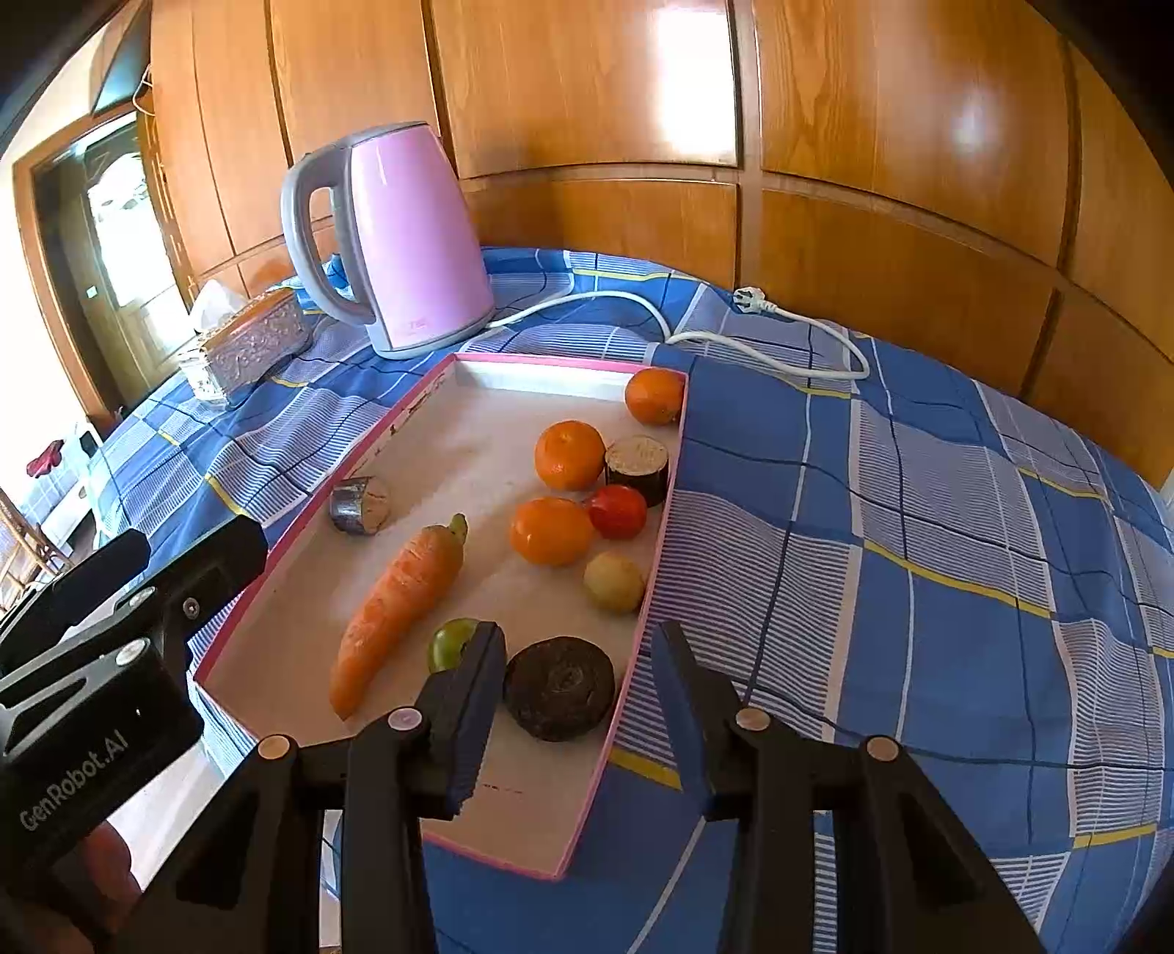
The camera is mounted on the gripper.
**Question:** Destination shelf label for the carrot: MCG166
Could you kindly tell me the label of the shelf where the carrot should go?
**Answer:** Shelf label MCG166

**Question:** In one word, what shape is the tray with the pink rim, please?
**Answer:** Rectangular

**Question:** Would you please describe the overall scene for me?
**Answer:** A shallow tray holding a carrot, some orange fruit and other pieces of produce sits on a blue checked tablecloth. Black gripper jaws reach in from the bottom of the view. Wooden panelling covers the wall behind, and a doorway is visible on the left.

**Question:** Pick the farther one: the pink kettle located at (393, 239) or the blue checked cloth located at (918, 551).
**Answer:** Between the pink kettle located at (393, 239) and the blue checked cloth located at (918, 551), the object deeper in the scene is the pink kettle.

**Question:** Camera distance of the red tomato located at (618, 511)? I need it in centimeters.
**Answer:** In camera coordinates, the red tomato located at (618, 511) has a depth of 22.1 cm.

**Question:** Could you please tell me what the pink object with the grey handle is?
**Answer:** It is an electric kettle.

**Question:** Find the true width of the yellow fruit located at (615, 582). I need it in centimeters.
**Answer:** Side to side, the width of the yellow fruit located at (615, 582) is about 2.8 cm.

